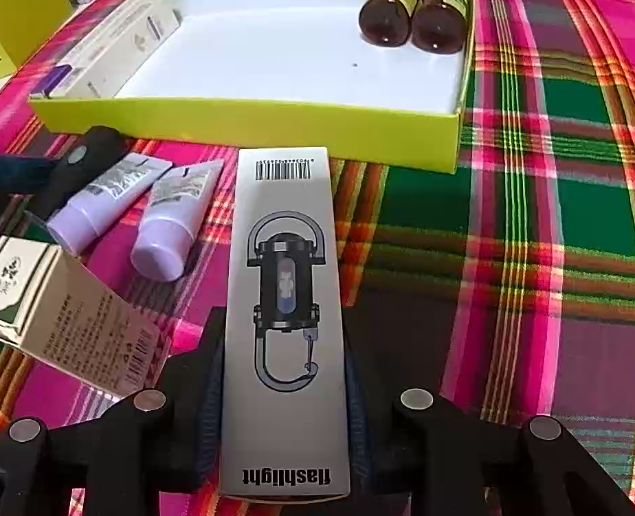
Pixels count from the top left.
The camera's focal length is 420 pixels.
**Figure out the depth difference between point (552, 32) and the closer lime-green tray at (258, 128)
(1) 57mm
(2) 112mm
(3) 29mm**
3

**Determine the distance from the white flashlight box at (285, 218) to the lime-green tray at (258, 128).
(1) 83mm
(2) 158mm**
1

**Is it the case that point (221, 189) lies farther from the camera than the white flashlight box at (285, 218)?
(1) No
(2) Yes**
2

**Find the distance between point (324, 473) and point (579, 43).
(1) 890mm
(2) 1605mm
(3) 494mm
(4) 274mm**
4

**Guess how far point (579, 43) is from the lens.
(1) 128mm
(2) 49mm
(3) 79mm
(4) 207mm**
4

**Camera distance of point (152, 174)?
(1) 470mm
(2) 199mm
(3) 306mm**
2

**Is point (352, 132) at a shallower depth than point (324, 473)?
(1) Yes
(2) No**
2

**How far do you reckon point (221, 189) is from point (152, 174)?
(1) 83mm
(2) 39mm
(3) 174mm
(4) 369mm**
2

